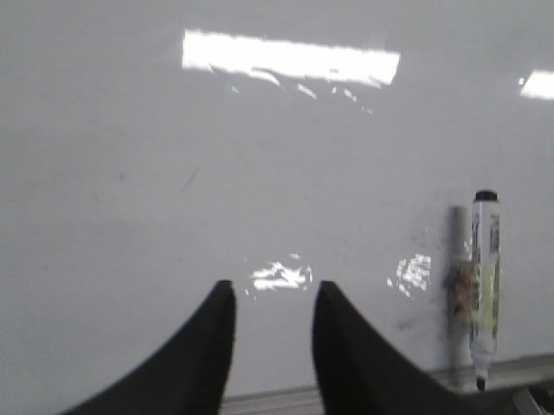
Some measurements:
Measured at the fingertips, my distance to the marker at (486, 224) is 8.6 inches.
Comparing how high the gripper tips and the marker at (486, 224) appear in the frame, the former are lower.
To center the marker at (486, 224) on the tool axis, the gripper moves 5.5 inches to the right and 1.9 inches down.
